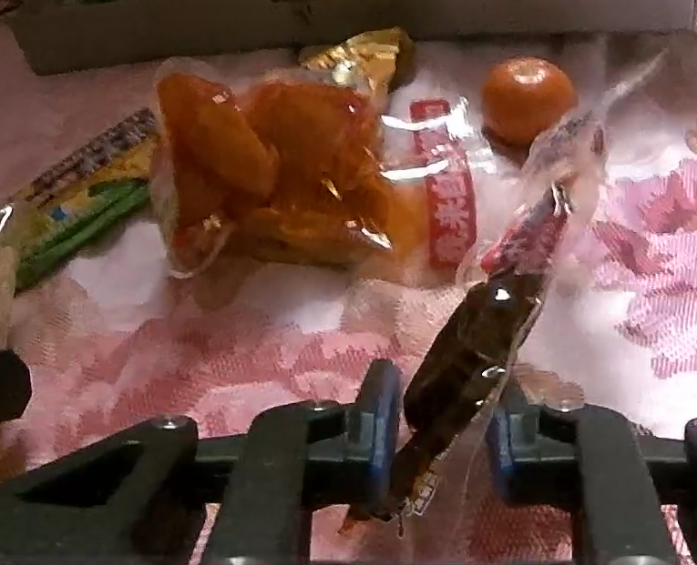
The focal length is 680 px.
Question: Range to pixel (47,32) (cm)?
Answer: 33 cm.

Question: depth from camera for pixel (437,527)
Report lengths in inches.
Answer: 6 in.

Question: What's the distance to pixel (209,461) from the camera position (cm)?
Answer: 9 cm.

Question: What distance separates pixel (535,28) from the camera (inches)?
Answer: 10 in.

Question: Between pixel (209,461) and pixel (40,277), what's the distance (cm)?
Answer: 17 cm.

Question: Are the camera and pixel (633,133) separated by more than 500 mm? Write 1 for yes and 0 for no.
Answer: 0

